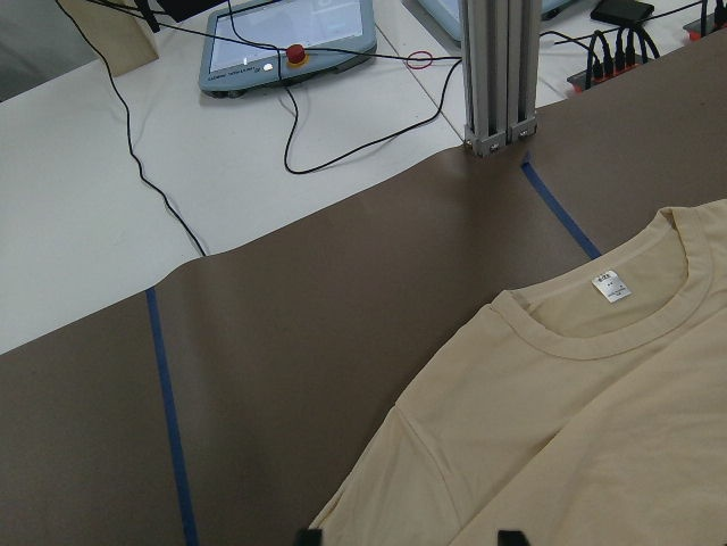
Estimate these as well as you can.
Question: Tell me if the surface at (194, 116) is farther away than the surface at (342, 371).
[1] No [2] Yes
Answer: 2

Question: Depth of the surface at (425, 329) from the viewer?
[1] 45.5 cm [2] 9.3 cm [3] 26.9 cm [4] 15.8 cm
Answer: 1

Question: From where this photo was taken, how far away is the surface at (302, 147)?
[1] 138.8 cm [2] 253.0 cm [3] 76.2 cm [4] 461.0 cm
Answer: 3

Question: What's farther from the viewpoint: the surface at (75, 344) or the surface at (384, 404)?
[1] the surface at (75, 344) [2] the surface at (384, 404)
Answer: 1

Question: Estimate the camera's range to the surface at (125, 448).
[1] 45.8 cm [2] 13.7 cm [3] 25.0 cm
Answer: 1

Question: Quick check: how far is the surface at (384, 404) from the surface at (425, 329)?
[1] 15.3 cm [2] 7.4 cm
Answer: 2

